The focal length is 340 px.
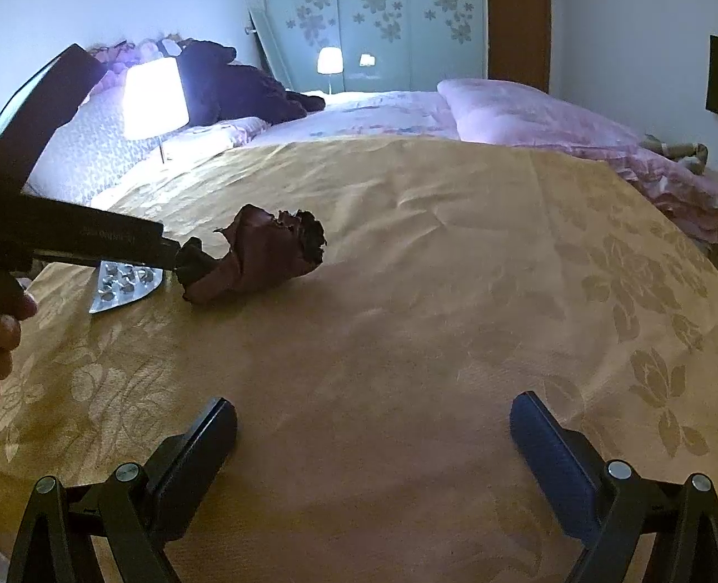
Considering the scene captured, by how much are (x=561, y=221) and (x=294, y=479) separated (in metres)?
0.23

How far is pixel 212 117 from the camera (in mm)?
1235

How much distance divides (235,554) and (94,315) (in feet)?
0.54

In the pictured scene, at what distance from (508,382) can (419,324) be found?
0.150 ft

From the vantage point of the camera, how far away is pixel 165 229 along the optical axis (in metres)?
0.24

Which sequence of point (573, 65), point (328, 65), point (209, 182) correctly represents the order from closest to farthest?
1. point (209, 182)
2. point (328, 65)
3. point (573, 65)

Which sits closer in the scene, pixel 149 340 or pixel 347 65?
pixel 149 340

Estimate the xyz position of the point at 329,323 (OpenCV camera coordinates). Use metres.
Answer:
(-0.013, 0.014, 0.149)

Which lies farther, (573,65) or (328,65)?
(573,65)

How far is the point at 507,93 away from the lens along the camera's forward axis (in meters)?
1.09

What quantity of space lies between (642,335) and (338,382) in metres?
0.15

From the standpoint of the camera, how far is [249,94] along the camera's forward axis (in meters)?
1.27

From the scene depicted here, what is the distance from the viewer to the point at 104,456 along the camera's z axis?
0.319 feet

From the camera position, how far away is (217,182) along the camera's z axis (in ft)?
1.01

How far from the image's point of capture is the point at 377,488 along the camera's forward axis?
0.09 m

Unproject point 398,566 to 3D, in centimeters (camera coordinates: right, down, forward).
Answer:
(1.0, 7.7, 7.3)

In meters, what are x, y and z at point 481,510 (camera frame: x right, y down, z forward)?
(0.037, 0.066, 0.083)

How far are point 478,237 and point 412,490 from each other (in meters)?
0.15

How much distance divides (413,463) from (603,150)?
2.418 feet

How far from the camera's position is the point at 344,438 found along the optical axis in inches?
4.22

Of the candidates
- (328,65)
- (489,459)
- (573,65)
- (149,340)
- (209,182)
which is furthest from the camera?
(573,65)

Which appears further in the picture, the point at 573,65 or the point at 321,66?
the point at 573,65

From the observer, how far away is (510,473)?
91 mm
